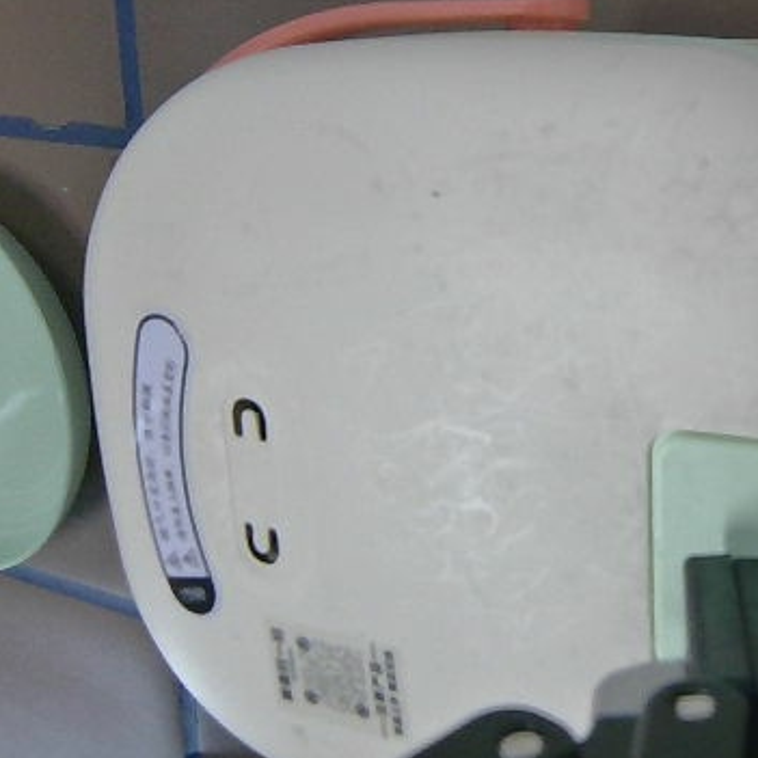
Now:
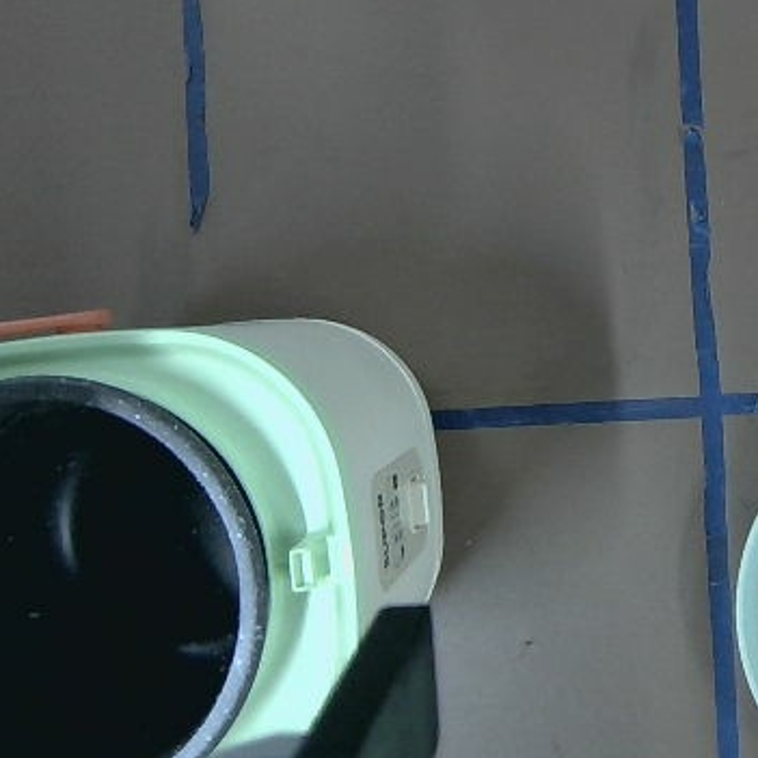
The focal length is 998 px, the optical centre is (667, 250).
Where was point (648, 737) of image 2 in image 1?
out of view
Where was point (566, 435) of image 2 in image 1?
out of view
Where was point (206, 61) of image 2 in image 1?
out of view
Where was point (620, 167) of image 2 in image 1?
out of view
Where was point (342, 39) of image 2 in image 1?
out of view
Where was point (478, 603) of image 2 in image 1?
out of view
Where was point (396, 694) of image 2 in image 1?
on the gripper
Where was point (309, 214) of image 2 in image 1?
out of view
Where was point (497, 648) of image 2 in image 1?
out of view
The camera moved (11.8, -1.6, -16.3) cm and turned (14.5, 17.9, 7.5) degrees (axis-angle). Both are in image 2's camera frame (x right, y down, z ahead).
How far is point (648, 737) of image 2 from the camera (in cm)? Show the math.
In image 1: out of view, so can't triangulate
Depth ≈ 47.9 cm
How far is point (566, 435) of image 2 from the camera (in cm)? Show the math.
In image 1: out of view, so can't triangulate
Depth ≈ 48.2 cm
